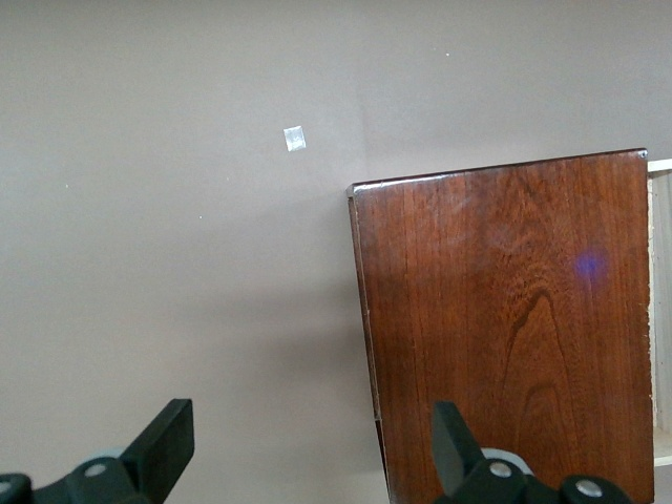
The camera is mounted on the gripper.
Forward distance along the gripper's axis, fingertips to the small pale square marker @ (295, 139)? 40 centimetres
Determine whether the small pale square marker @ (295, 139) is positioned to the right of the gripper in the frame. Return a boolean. false
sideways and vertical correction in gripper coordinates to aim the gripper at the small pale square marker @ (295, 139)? 5 centimetres left / 18 centimetres up
